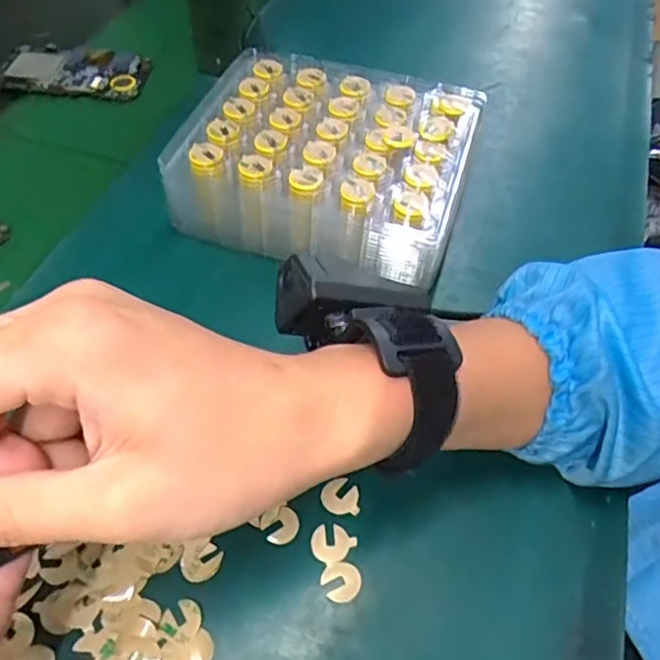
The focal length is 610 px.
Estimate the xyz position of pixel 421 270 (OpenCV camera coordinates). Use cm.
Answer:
(5.2, -3.4, 35.2)

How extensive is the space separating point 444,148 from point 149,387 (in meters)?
0.262

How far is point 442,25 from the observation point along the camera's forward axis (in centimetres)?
55.0

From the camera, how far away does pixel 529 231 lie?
0.420 m

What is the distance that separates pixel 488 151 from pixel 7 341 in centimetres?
38.2

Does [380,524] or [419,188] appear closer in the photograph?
[380,524]

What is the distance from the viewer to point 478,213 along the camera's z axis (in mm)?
419

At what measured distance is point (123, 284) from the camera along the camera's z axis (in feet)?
1.261

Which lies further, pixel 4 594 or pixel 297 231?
pixel 297 231

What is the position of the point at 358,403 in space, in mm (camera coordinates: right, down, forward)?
(10, 26, 216)

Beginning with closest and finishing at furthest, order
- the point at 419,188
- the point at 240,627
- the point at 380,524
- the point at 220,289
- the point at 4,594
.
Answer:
the point at 4,594 → the point at 240,627 → the point at 380,524 → the point at 419,188 → the point at 220,289

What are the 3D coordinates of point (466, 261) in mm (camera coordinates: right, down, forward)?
(87, -44, 393)

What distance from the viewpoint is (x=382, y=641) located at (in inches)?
10.28

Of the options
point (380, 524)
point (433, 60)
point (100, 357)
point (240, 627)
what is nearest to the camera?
point (100, 357)

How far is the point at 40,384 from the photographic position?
17.2 centimetres

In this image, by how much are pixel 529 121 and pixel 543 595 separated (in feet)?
1.165

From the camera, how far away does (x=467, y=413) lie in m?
0.240

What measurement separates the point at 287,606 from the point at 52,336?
0.545 feet

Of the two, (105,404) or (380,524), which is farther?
(380,524)

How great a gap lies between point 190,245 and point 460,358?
21.6 cm

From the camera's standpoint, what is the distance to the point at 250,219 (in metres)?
0.365

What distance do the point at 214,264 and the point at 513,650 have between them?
26.6 centimetres

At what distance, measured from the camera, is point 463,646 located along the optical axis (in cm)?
26.2
